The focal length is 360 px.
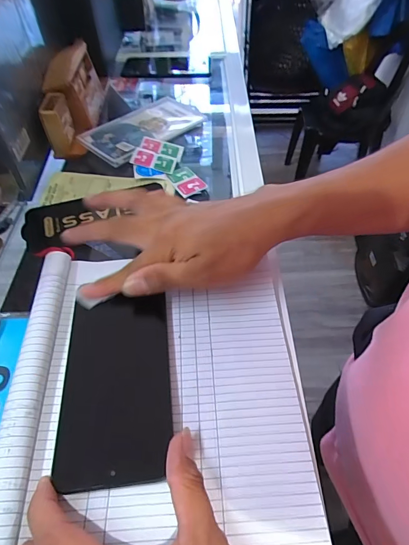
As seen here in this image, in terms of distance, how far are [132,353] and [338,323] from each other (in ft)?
4.399

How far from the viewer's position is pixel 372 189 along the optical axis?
1.039 feet

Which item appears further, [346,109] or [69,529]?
[346,109]

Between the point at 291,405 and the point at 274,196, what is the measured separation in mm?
169

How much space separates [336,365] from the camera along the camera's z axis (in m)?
1.401

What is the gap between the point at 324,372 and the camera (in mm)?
1386

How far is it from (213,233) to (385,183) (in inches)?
6.39

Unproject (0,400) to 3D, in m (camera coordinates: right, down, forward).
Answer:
(-0.158, 0.100, 0.281)

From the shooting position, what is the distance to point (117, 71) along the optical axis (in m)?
0.656

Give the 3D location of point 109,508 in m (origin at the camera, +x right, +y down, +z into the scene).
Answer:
(-0.060, 0.148, 0.228)

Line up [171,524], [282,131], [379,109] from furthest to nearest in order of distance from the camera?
[282,131] > [379,109] > [171,524]

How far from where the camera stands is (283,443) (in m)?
0.250

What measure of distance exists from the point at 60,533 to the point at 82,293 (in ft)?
0.575

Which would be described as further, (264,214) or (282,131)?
(282,131)

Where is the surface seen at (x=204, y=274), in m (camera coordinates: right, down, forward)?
(0.000, 0.001, 0.288)

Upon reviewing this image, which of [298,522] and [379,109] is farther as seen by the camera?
[379,109]

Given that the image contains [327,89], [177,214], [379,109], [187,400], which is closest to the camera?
[187,400]

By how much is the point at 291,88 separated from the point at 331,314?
127.4 centimetres

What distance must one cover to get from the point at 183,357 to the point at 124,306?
3.05 inches

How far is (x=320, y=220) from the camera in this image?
314 millimetres

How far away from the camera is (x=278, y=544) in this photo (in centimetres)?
21.6

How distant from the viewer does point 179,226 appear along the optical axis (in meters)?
0.296

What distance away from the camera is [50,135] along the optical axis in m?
0.445
